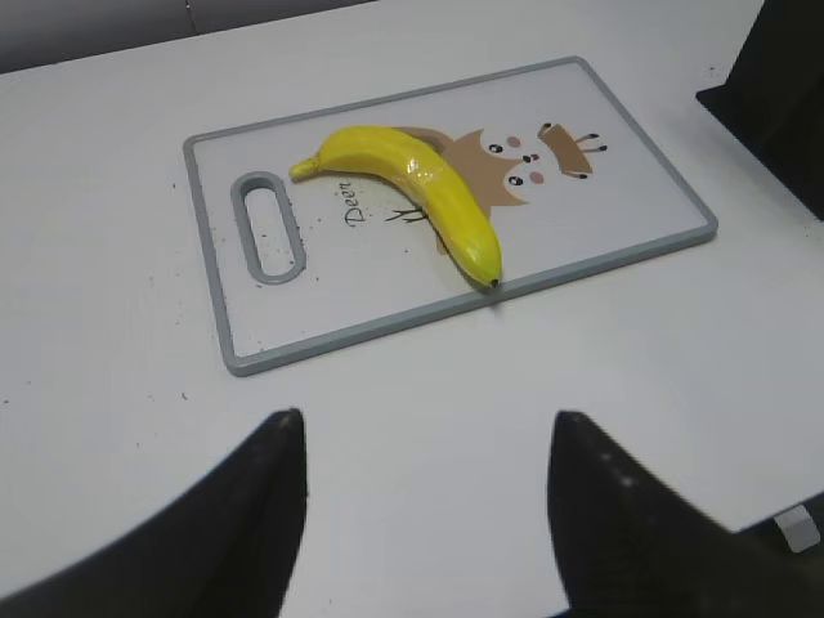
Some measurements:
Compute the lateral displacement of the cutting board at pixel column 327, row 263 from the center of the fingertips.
Best guess: 0.062m to the left.

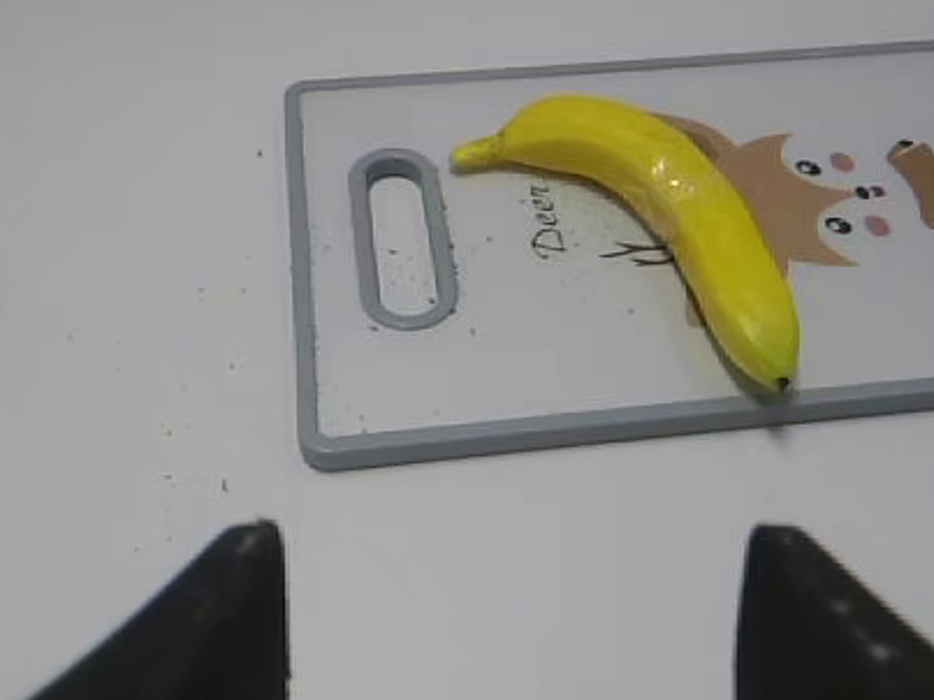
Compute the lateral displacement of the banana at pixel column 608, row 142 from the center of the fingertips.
Best guess: 0.046m to the right.

